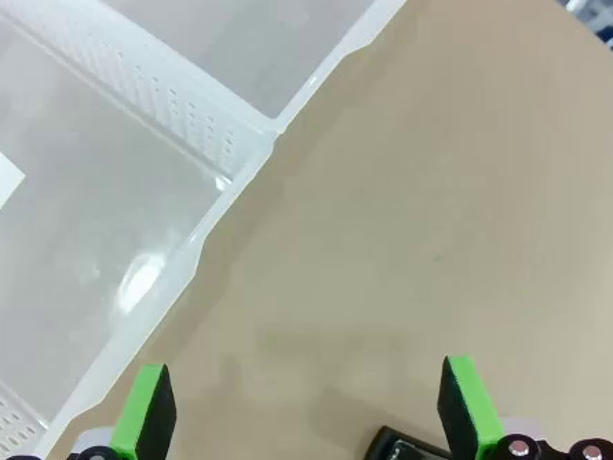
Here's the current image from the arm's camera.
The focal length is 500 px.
The z-distance from the camera to the point at (53,98) is 11.2 in.
Relative to the camera, the smaller basket at (368,29) sits at a depth of 9.6 in.
The distance from the camera to the point at (152,145) comes out to 11.4 in.
The point at (229,277) lies at roughly 11.2 in from the camera.
Seen from the camera, the point at (475,187) lies at a depth of 12.5 in.
From where the picture was taken, the point at (562,109) is about 13.4 in away.
